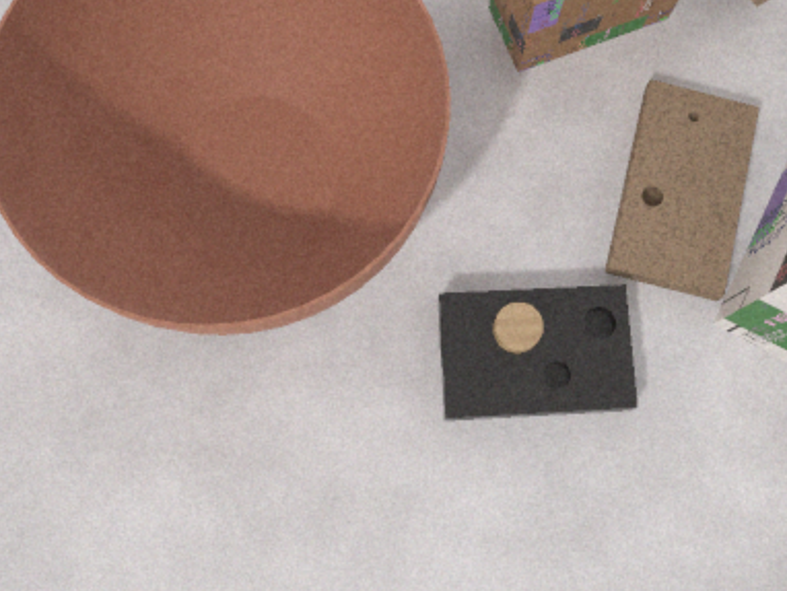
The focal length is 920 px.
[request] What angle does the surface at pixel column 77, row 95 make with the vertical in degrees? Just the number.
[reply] 31
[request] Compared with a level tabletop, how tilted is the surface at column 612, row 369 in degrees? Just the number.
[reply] 0
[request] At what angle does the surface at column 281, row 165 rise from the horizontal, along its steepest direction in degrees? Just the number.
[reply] 0
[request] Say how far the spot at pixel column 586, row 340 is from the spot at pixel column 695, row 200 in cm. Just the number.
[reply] 9.4
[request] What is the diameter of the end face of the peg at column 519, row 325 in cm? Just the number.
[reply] 2.3
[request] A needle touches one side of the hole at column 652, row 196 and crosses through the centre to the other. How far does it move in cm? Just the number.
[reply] 1.1
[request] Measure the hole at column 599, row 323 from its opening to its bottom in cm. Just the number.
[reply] 0.9
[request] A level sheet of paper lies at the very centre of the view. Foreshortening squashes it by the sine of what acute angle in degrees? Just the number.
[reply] 78
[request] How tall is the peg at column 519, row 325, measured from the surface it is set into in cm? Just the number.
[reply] 0.9
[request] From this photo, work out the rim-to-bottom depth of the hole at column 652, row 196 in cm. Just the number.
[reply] 1.0
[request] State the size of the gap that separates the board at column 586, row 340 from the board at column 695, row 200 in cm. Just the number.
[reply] 0.8
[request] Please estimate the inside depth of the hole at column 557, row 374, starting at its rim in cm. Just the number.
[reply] 0.8
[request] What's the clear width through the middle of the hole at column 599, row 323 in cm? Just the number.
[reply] 1.6
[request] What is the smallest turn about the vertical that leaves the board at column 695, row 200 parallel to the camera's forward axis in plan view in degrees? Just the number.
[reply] 20
